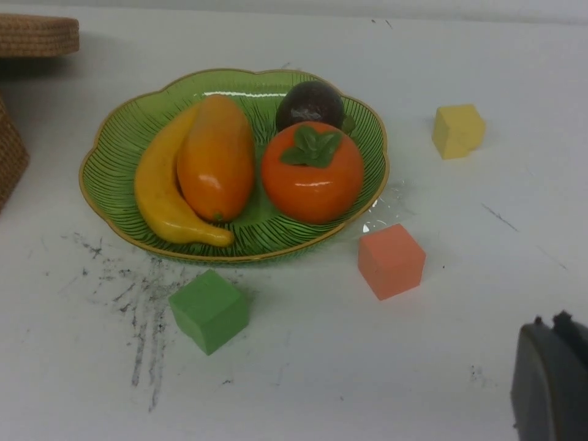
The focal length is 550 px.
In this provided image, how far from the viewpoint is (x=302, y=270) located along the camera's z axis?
0.433 metres

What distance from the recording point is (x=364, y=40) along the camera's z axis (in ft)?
2.294

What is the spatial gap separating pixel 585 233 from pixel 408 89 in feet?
0.847

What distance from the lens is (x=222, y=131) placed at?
1.490 ft

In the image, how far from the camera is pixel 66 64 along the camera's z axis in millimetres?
670

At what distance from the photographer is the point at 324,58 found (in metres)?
0.670

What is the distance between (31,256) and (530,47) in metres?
0.598

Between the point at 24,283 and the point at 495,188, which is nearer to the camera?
the point at 24,283

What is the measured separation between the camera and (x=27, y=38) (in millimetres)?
546

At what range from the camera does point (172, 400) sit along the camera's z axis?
1.182 feet

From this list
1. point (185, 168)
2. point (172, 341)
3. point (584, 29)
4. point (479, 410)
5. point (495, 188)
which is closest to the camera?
point (479, 410)

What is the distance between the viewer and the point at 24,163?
52.9cm

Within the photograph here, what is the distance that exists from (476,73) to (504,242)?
10.78 inches

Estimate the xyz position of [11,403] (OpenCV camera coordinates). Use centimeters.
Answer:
(-17.8, 11.6, 36.5)

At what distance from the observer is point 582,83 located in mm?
615

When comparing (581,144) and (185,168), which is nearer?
(185,168)

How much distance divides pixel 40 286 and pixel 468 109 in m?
0.396

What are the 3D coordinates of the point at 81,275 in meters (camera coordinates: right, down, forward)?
(-0.161, 0.042, 0.439)

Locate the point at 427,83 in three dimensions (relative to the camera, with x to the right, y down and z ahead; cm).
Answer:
(15.2, -15.5, 62.5)

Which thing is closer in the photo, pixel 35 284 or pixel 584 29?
pixel 35 284

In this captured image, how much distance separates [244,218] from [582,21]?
0.576 m

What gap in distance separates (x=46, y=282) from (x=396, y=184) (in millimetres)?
298

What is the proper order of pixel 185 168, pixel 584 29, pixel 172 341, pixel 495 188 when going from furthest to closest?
pixel 584 29
pixel 495 188
pixel 185 168
pixel 172 341
